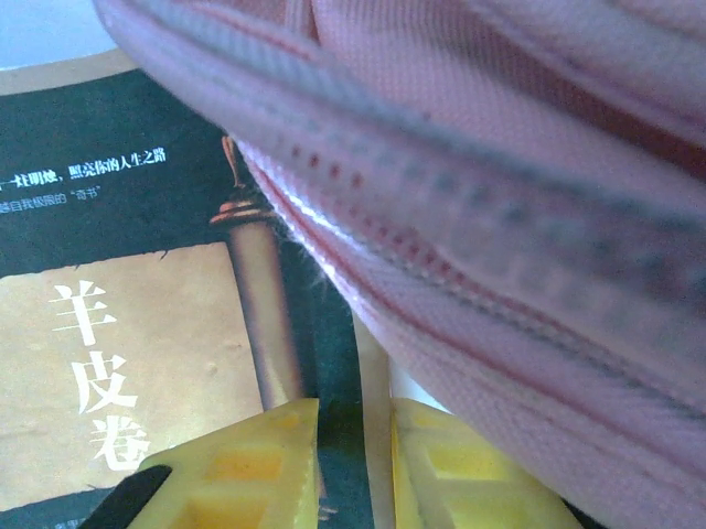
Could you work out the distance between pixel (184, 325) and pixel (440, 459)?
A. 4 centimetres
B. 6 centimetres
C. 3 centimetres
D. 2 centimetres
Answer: B
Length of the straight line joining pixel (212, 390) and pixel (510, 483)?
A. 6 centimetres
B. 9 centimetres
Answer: A
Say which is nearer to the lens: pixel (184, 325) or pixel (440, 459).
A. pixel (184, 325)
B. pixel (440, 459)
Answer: B
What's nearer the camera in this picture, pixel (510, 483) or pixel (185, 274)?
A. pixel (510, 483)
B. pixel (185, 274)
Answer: A
